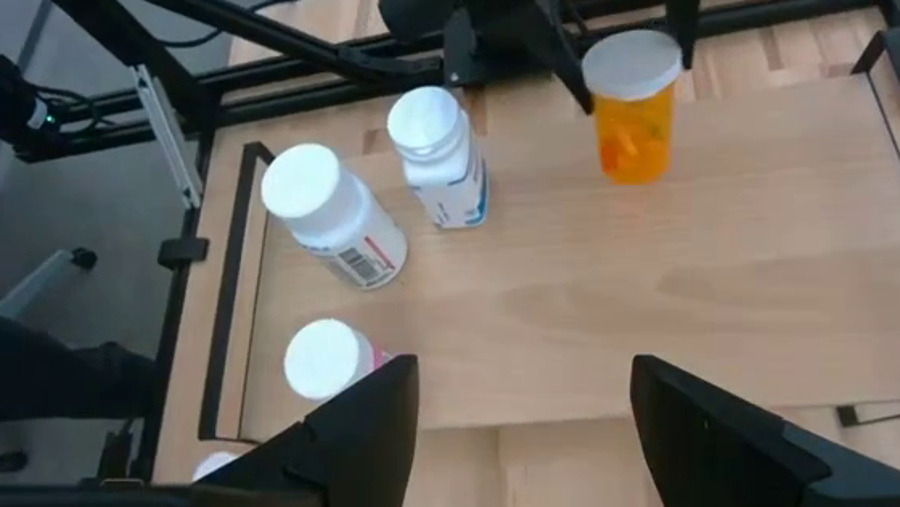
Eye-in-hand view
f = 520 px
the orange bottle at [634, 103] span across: 3.8 centimeters
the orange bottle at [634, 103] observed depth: 24.2 centimeters
